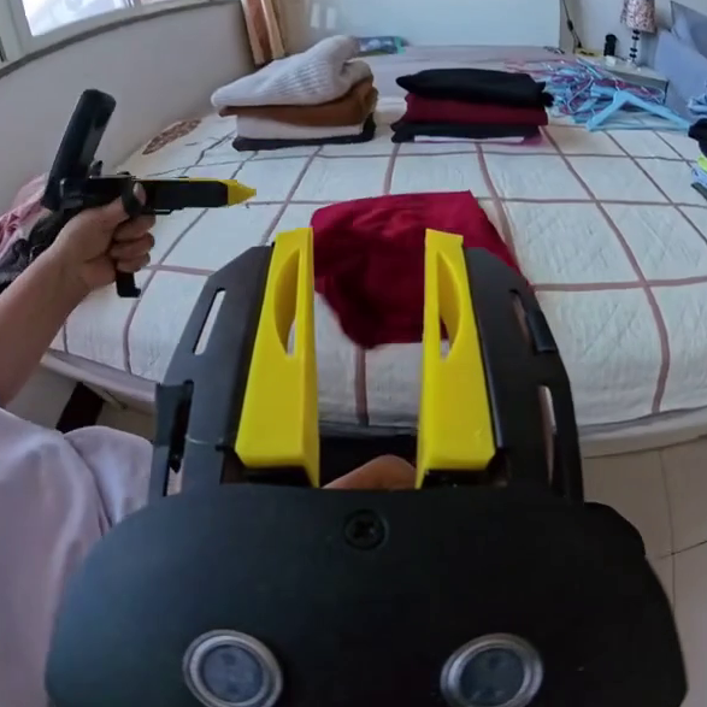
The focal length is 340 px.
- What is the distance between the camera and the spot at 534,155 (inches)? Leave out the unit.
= 22.1
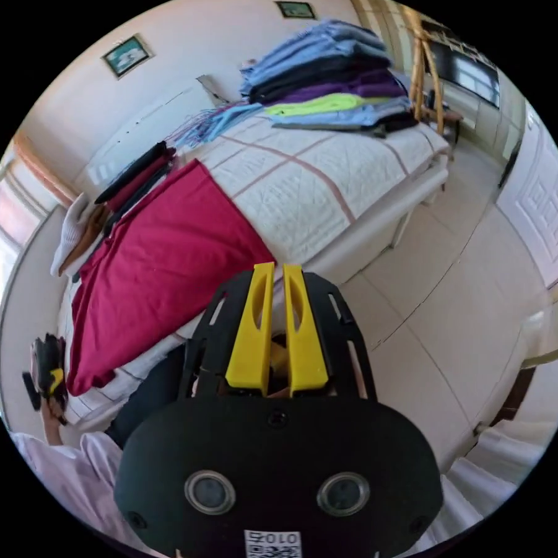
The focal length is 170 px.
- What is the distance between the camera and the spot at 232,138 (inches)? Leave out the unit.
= 20.0
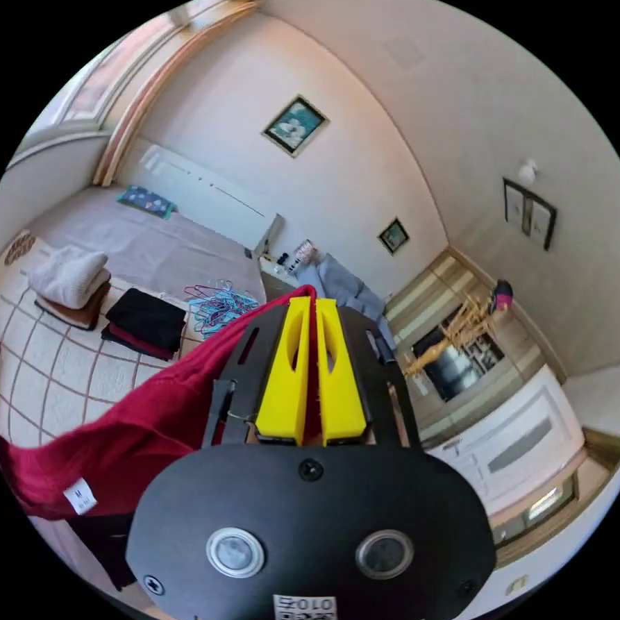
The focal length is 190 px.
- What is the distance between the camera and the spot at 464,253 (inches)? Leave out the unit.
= 118.4
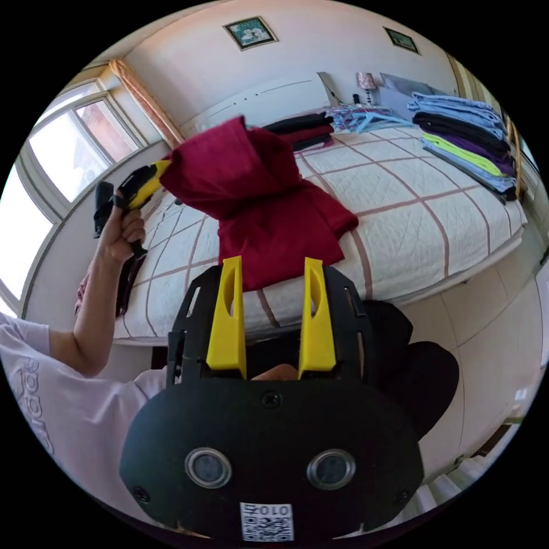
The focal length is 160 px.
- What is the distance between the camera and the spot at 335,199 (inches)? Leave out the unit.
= 12.3
